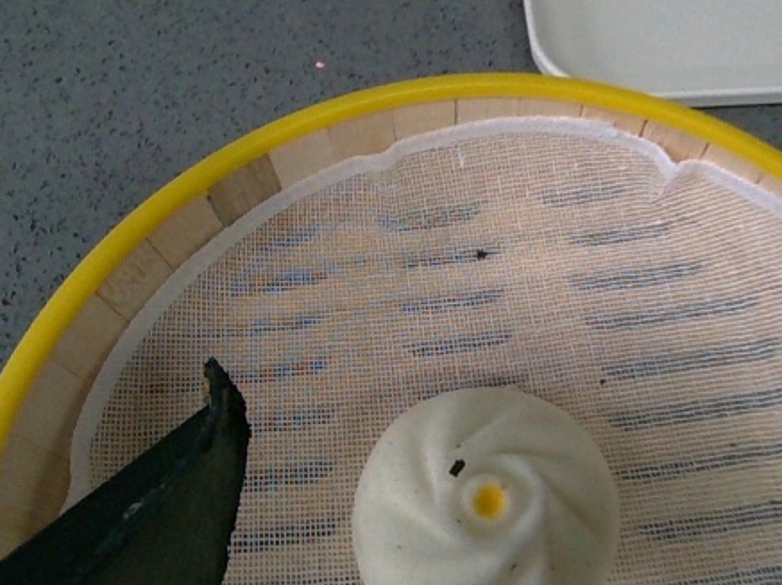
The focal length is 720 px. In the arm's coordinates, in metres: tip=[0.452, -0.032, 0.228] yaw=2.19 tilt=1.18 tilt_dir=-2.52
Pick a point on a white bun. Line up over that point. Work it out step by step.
White bun: at (482, 526)
Where the gripper would land: (520, 520)
Error right in the image ~ -0.008 m
Error up in the image ~ -0.001 m
Image right, in the arm's axes = (cos(yaw), sin(yaw)) = (cos(2.19), sin(2.19)) = (-0.580, 0.814)
Image up, in the arm's axes = (-sin(yaw), cos(yaw)) = (-0.814, -0.580)
Move = error right * image right + error up * image up = -0.008 * (-0.580, 0.814) + (-0.001) * (-0.814, -0.580) = (0.005, -0.006) m
Goal = tip + move = (0.452, -0.032) + (0.005, -0.006) = (0.457, -0.038) m
Distance to move = sqrt(0.005**2 + (-0.006)**2) = 0.008 m
Already lined up (within 0.02 m)? 0.008 < 0.02, so yes
